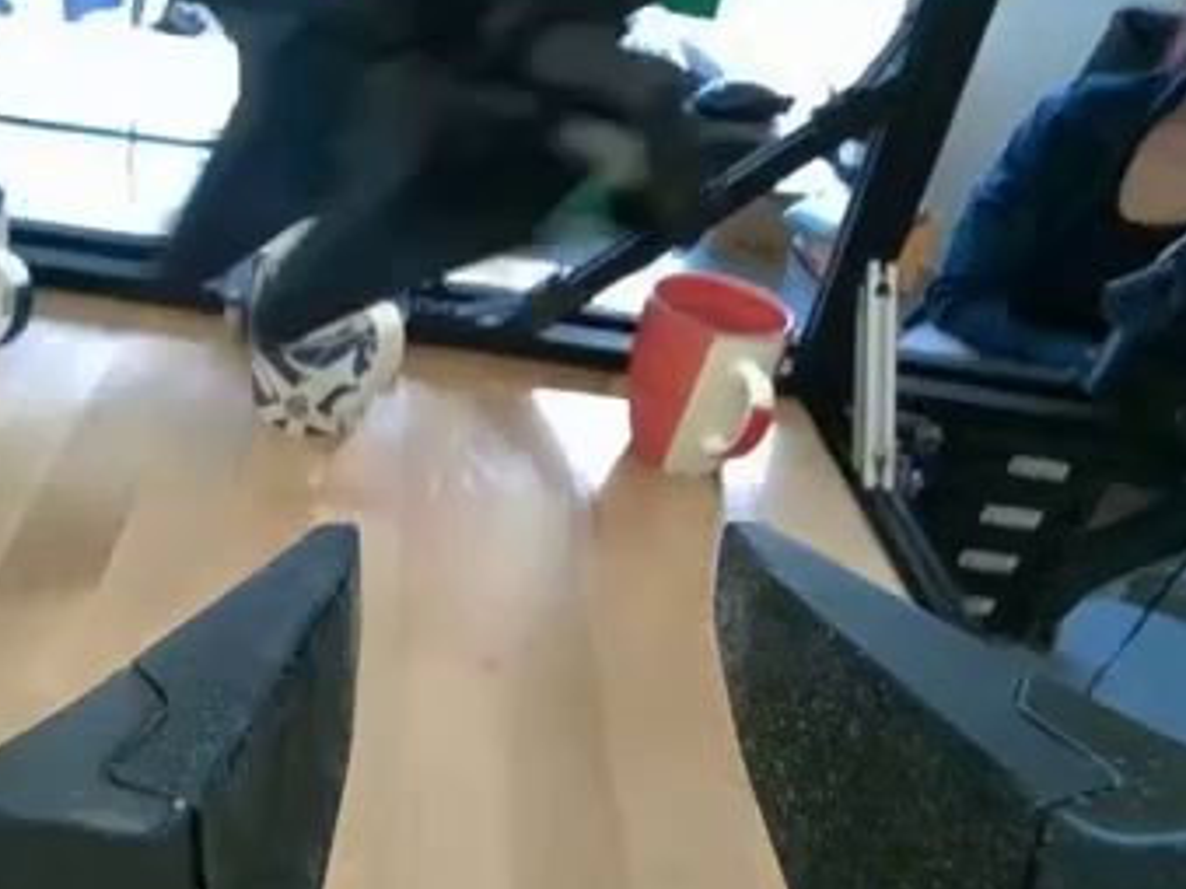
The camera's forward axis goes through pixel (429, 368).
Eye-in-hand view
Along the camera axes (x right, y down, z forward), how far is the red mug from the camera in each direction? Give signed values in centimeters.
17.2, -2.8, 69.3
